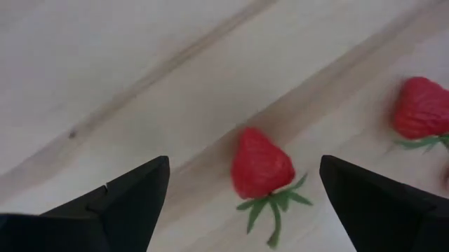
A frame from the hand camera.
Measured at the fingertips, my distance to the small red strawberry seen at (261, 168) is 0.01 meters.
